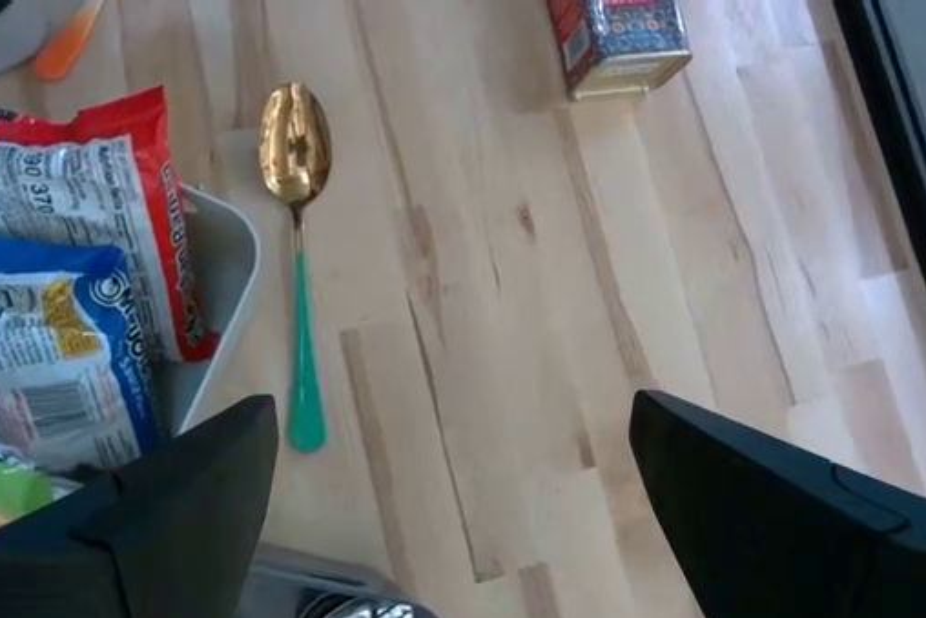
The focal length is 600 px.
(1) lateral/vertical alignment correction for the spoon seen at [296, 135]
(in cm) Round it. Return JSON. Use signs: + is right and down.
Solution: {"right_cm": -7, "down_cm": -4}
(2) How long is a straight line from the fingertips to the green handle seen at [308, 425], in cm? Round it. Return JSON.
Solution: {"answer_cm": 23}
(3) Along the approach vector, what's the offset from the TCP to the spoon seen at [296, 135], in cm? Round it. Return JSON.
Solution: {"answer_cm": 24}
